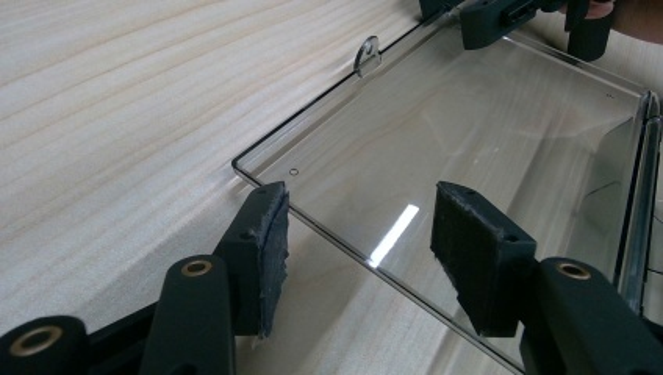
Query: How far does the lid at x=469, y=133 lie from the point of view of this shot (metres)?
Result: Close to 0.185 metres.
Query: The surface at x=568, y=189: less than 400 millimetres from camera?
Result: yes
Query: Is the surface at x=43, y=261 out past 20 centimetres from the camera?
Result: no
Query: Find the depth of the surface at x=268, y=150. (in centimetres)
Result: About 14.0 centimetres.
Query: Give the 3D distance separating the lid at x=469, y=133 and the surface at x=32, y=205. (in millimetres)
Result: Looks like 190 millimetres.
